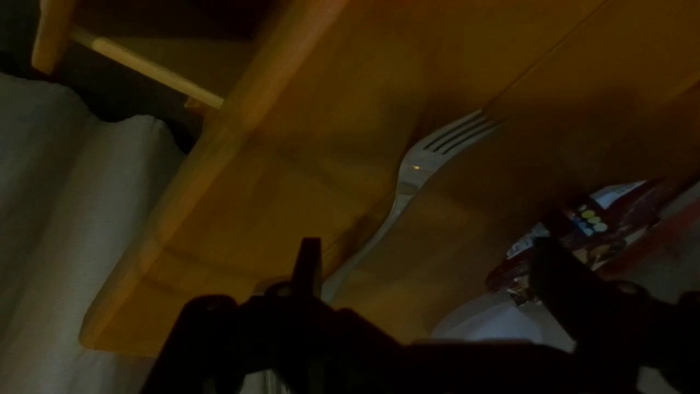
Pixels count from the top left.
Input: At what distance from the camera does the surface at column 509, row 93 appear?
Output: 17.8 centimeters
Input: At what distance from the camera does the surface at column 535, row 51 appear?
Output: 16.4 centimeters
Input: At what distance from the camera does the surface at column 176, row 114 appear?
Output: 110.3 centimeters
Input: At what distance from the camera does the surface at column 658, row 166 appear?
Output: 23.8 centimeters
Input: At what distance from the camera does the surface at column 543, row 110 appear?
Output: 18.9 centimeters
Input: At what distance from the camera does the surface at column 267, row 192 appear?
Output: 19.6 centimeters
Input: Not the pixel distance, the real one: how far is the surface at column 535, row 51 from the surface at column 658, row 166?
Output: 13.6 centimeters
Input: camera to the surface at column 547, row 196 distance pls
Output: 24.0 centimeters
